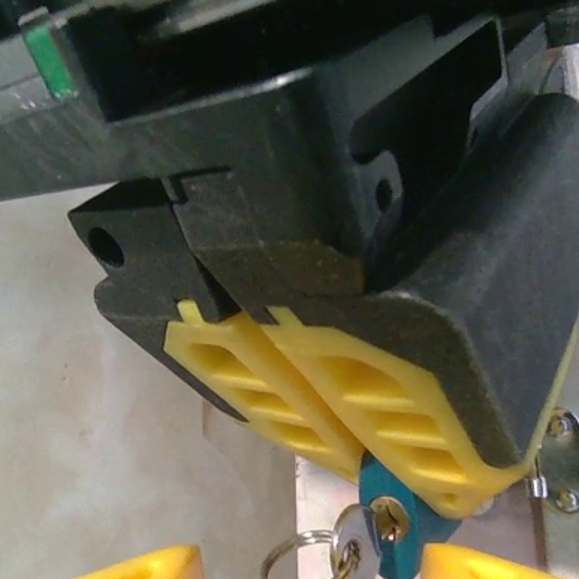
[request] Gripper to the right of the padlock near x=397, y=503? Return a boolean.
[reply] false
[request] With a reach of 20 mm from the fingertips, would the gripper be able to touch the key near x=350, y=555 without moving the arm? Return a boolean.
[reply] true
